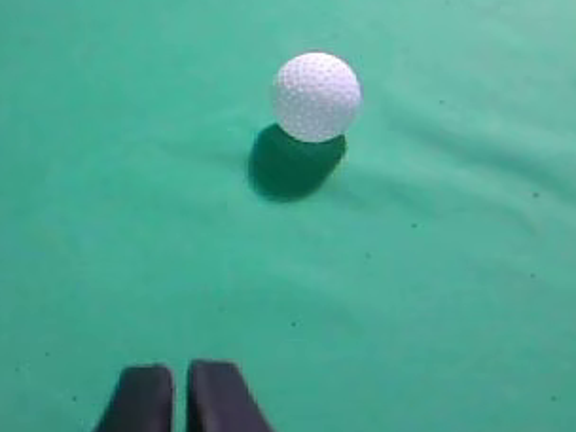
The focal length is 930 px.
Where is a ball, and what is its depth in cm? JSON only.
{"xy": [315, 90], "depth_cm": 40.2}
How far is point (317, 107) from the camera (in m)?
0.403
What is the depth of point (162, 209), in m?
0.418
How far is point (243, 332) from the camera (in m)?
0.372
